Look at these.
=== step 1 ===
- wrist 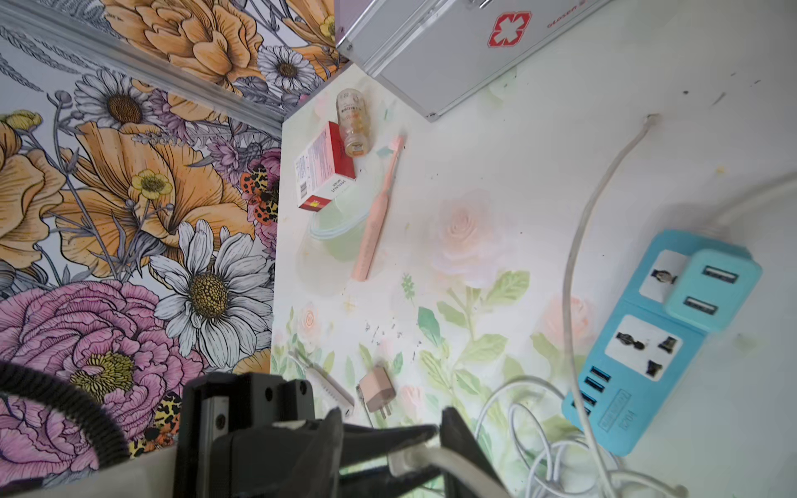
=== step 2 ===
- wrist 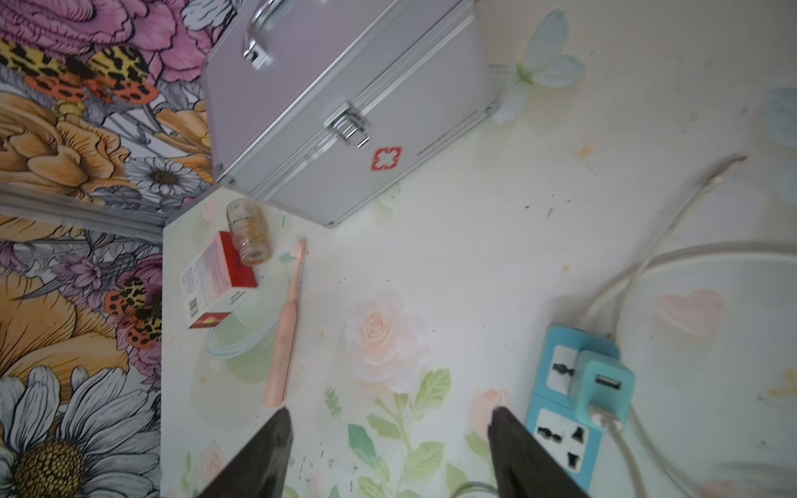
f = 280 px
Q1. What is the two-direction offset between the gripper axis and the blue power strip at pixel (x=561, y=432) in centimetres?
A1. 13.4 right; 12.5 down

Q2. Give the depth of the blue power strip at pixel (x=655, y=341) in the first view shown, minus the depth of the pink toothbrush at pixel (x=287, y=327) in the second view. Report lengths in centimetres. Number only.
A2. -19.5

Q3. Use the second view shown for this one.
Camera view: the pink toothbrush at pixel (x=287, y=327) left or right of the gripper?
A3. left

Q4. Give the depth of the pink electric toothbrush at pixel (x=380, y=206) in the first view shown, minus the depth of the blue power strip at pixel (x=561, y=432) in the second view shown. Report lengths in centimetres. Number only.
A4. 22.0

